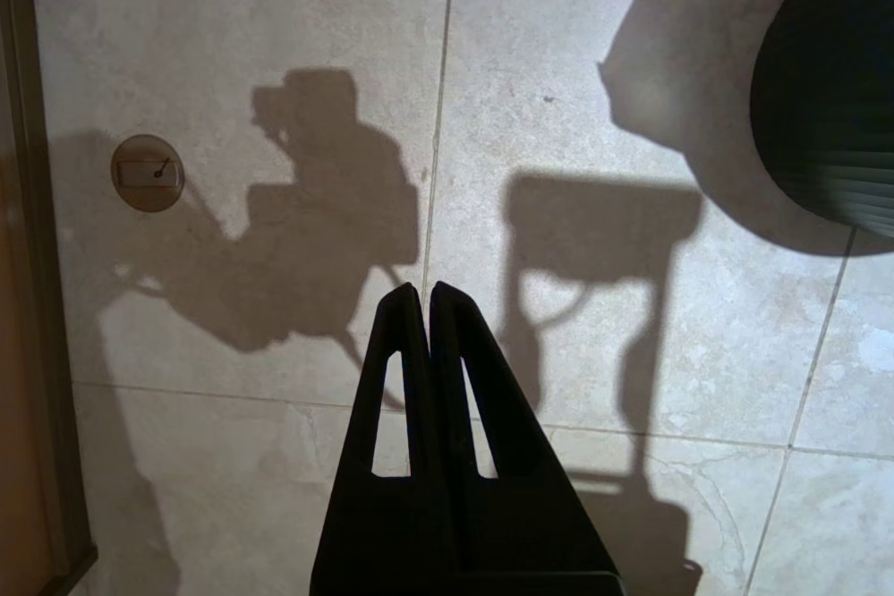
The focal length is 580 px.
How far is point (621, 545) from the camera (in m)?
0.50
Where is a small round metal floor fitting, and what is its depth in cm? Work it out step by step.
Location: (147, 173)
Opposite edges: (129, 137), (165, 209)
Size in pixels = √((165 - 129)² + (209 - 137)²) = 80 px
Physical size ≈ 5.9 cm
Distance from the camera = focal length · physical size / size in pixels = 580 · 5.9 / 80 = 42.8 cm
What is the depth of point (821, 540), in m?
0.48
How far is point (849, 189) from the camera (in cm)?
33.4
